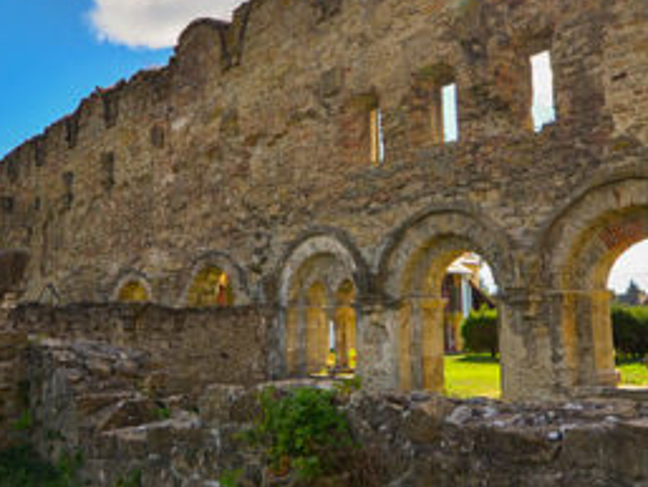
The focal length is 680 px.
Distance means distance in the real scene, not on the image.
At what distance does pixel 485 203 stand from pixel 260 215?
19.6 feet

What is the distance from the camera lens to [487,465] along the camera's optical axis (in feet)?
10.2

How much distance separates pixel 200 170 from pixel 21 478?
11.7 m

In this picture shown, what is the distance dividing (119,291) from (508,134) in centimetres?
1324

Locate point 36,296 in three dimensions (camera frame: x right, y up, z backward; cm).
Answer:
(-1064, -192, -2587)

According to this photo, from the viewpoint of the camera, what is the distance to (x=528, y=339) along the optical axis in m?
9.96

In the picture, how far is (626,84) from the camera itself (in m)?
9.23

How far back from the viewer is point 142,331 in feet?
36.4

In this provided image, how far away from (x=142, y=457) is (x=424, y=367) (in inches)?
286

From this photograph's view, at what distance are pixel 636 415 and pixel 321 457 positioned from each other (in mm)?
1644

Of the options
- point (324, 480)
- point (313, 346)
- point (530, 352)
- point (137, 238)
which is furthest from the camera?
point (137, 238)

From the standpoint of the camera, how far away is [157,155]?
1940cm

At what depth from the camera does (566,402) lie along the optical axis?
385 cm

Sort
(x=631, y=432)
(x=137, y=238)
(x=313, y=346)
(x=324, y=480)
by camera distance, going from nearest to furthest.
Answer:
(x=631, y=432)
(x=324, y=480)
(x=313, y=346)
(x=137, y=238)

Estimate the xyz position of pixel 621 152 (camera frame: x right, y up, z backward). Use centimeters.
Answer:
(414, 127, -922)

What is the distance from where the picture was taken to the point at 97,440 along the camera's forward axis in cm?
599

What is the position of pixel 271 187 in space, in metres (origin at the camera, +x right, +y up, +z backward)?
(-1.15, 1.26, -15.15)

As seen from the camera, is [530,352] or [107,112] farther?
[107,112]

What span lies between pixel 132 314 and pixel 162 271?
750cm

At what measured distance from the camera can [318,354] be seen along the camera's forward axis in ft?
47.8

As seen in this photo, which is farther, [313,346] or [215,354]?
[313,346]

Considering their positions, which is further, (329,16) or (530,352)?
(329,16)

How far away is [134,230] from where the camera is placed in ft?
65.6
